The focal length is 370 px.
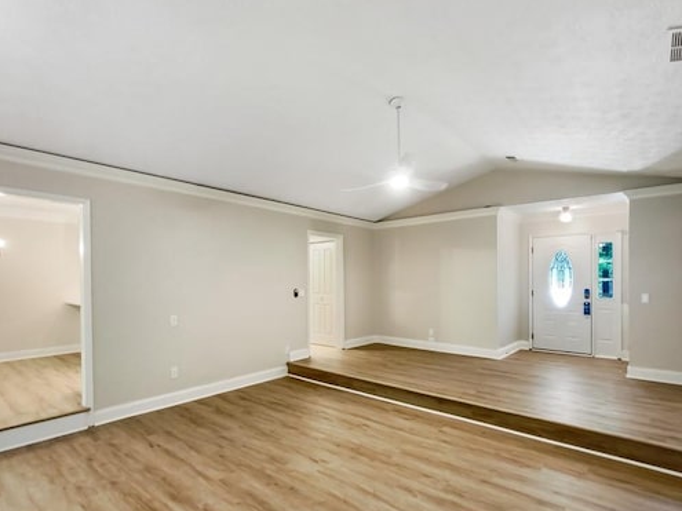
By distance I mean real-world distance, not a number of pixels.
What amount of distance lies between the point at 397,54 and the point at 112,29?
1.84 metres

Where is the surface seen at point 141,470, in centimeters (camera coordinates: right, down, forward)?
(-161, 175, 290)

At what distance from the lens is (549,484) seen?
256 centimetres

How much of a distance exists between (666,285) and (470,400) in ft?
9.89

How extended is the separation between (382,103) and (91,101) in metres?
2.44

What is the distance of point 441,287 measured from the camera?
21.3 ft

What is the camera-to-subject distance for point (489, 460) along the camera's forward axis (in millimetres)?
2920

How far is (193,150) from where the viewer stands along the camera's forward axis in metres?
4.05

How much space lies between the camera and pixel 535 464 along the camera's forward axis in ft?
9.34

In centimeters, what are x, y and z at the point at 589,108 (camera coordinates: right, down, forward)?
(207, -121, 310)

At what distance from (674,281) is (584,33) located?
3.88 m

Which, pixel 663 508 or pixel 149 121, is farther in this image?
pixel 149 121

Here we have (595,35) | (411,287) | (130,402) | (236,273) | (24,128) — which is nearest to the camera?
(595,35)

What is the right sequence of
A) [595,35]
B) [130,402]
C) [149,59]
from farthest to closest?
[130,402] > [149,59] > [595,35]

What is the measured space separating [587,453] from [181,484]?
3.36m

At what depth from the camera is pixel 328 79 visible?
3.14 m

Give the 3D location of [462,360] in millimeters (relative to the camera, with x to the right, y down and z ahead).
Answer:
(1963, 1710, 5754)

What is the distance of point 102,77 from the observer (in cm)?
284

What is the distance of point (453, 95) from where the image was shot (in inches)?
132

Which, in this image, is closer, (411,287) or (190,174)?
(190,174)

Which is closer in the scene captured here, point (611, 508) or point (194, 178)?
point (611, 508)

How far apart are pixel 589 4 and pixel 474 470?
10.3ft

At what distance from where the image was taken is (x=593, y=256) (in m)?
6.20
